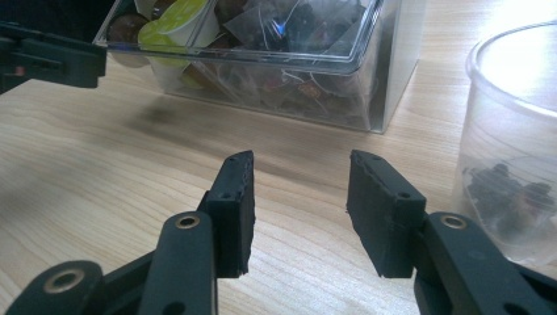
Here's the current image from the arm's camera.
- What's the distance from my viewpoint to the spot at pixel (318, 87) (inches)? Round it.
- Around 7 inches.
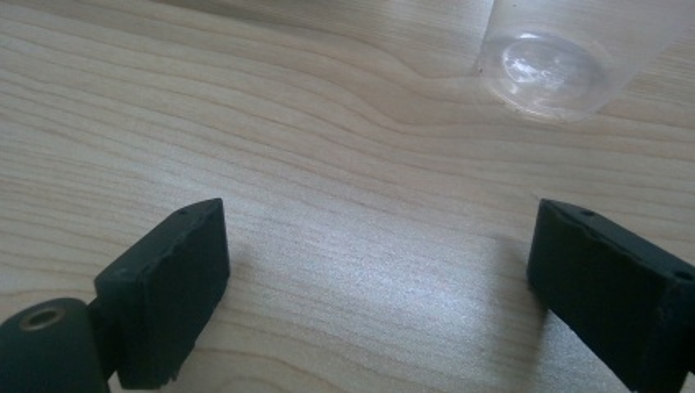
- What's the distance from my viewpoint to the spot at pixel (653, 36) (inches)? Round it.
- Around 4 inches.
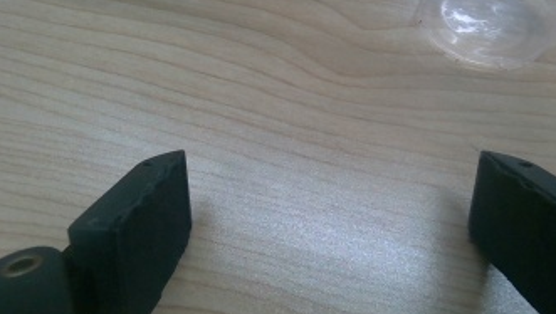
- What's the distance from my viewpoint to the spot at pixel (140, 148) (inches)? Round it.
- Around 5 inches.
